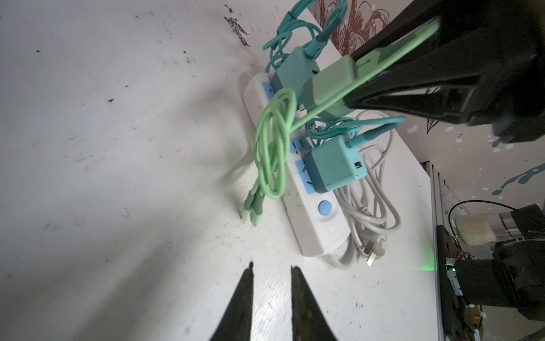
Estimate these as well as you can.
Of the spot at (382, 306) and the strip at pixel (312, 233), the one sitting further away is the spot at (382, 306).
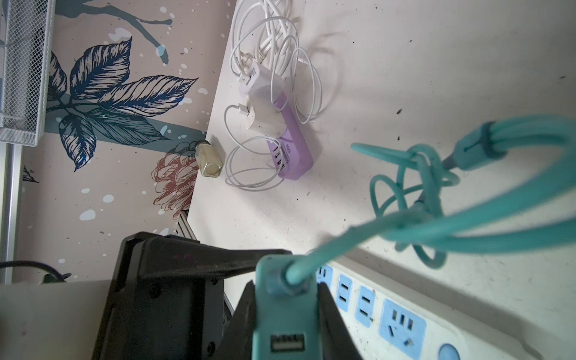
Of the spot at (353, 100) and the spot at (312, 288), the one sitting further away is the spot at (353, 100).
